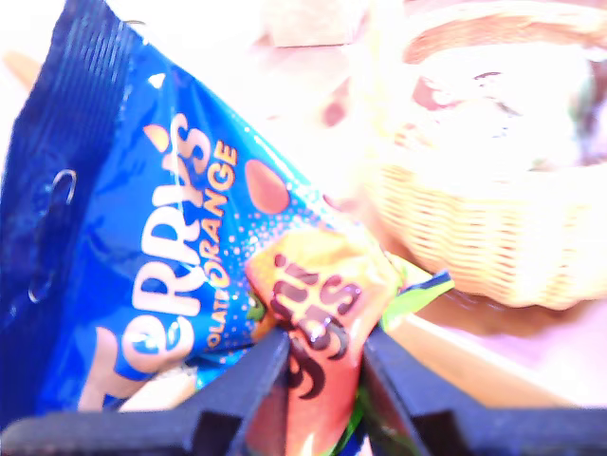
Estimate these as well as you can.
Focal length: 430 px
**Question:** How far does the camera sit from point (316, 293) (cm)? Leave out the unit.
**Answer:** 10.3

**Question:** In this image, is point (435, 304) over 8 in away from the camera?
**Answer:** yes

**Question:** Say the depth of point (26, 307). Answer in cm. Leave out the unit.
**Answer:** 10.6

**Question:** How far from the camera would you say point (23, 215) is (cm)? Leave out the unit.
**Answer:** 10.3

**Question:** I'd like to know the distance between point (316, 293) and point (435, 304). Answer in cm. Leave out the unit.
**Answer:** 23.4

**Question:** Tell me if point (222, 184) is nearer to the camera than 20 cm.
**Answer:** yes

